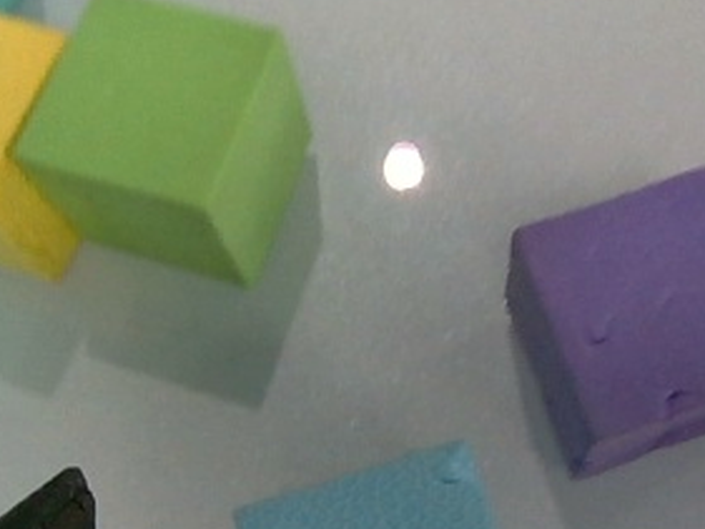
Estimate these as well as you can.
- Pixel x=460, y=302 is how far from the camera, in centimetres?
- 32.1 centimetres
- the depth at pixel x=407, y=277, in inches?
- 12.9 inches
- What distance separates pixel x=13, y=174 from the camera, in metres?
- 0.296 metres
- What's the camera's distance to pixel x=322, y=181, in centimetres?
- 34.5 centimetres
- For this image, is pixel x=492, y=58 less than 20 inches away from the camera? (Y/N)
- Y
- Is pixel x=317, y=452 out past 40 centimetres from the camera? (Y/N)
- N
